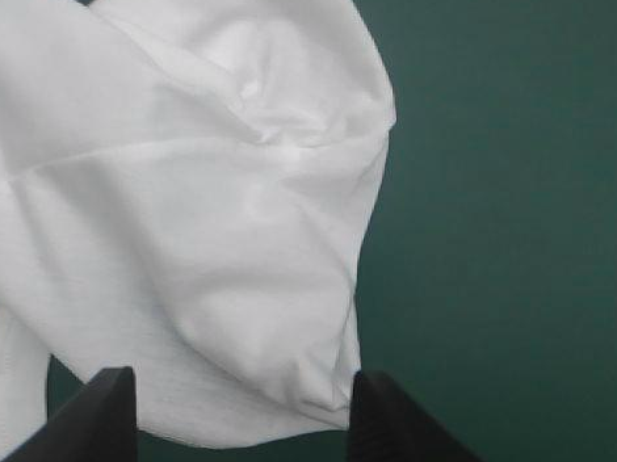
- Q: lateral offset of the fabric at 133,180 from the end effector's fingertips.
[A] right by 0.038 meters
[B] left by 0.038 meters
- B
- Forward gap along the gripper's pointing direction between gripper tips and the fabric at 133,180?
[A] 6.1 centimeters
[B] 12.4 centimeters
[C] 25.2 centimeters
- B
